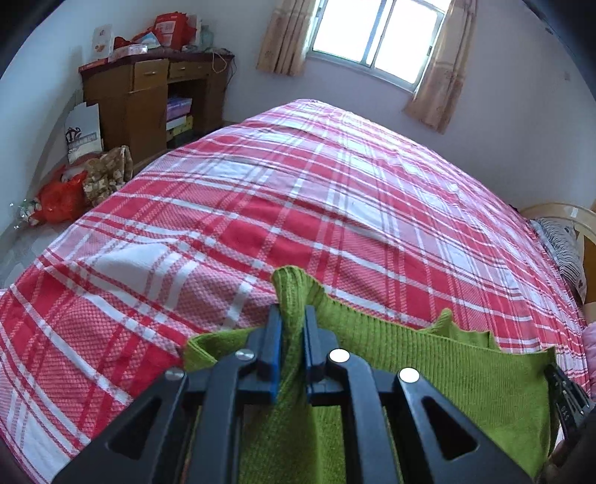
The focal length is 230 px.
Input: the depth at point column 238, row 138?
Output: 13.2 in.
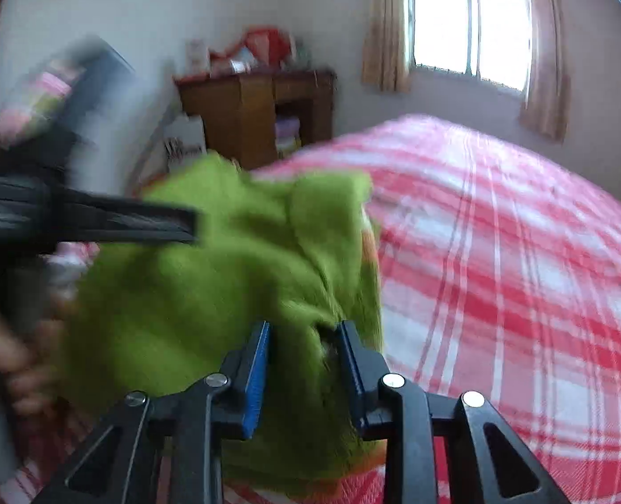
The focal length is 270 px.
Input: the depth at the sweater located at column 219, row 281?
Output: 5.3 in.
